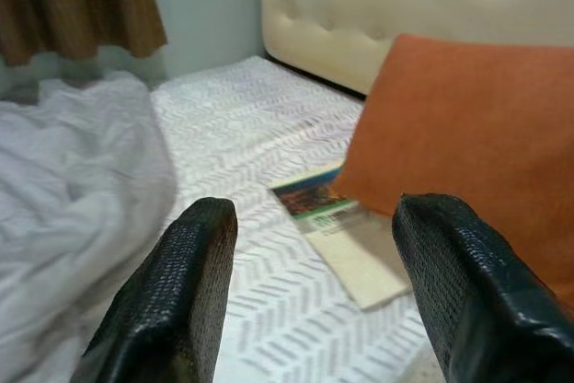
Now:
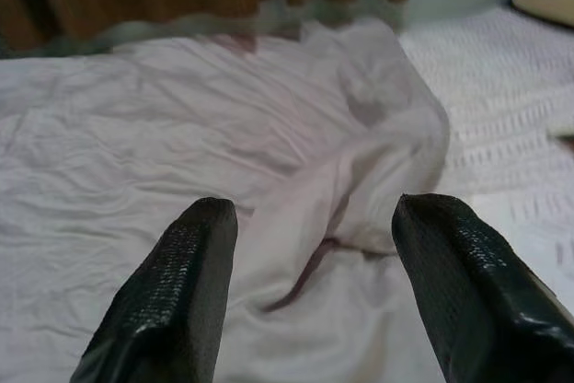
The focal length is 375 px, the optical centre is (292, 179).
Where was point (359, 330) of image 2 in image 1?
out of view
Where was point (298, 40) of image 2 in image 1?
[35, 102]
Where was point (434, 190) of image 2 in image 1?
hidden
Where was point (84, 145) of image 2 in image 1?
out of view
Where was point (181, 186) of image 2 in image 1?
out of view
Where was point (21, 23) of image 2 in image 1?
out of view
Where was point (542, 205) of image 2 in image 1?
[244, 272]
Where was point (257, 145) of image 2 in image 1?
out of view
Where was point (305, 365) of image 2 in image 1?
out of view
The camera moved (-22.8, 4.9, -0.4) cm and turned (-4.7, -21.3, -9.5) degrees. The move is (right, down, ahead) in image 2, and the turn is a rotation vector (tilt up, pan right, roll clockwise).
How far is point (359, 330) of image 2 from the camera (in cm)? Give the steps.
Same point in image 1: out of view, so can't triangulate
Depth by eye ≈ 28.9 cm
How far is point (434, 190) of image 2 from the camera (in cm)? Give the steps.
Same point in image 1: hidden, so can't triangulate
Depth by eye ≈ 53.4 cm
